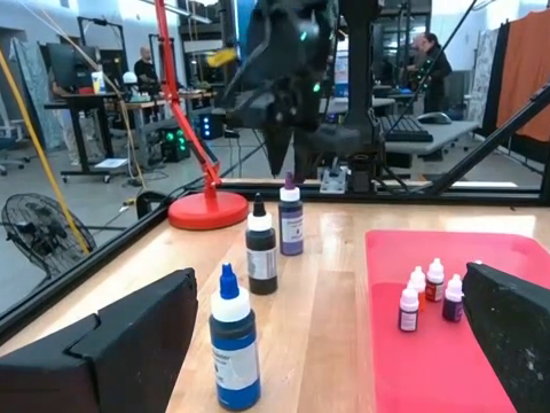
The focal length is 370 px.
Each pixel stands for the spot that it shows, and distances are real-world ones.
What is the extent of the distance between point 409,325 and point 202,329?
215 millimetres

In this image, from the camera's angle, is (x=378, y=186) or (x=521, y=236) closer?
(x=521, y=236)

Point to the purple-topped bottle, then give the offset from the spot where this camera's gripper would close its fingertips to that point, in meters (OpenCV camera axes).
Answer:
(290,218), offset (0.007, -0.003, 0.415)

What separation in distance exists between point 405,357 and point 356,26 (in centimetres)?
52.9

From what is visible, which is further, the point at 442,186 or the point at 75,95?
the point at 75,95

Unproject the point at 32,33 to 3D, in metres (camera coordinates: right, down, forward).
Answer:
(-2.757, -1.966, 4.347)

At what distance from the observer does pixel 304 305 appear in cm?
42.5

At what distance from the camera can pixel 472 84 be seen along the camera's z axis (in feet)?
13.277

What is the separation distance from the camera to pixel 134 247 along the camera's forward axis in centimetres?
59.5

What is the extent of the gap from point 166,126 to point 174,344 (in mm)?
4199

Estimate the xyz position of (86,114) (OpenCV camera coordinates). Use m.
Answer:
(-1.945, -0.954, 3.925)

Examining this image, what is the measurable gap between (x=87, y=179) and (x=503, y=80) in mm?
4303

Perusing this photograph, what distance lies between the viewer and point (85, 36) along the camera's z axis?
418.1 cm

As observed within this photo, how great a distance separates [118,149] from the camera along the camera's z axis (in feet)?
13.321

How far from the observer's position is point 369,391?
0.305 m

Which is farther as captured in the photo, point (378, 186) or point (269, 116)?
point (378, 186)

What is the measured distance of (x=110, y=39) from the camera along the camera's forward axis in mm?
4405

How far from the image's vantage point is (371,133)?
2.216 feet
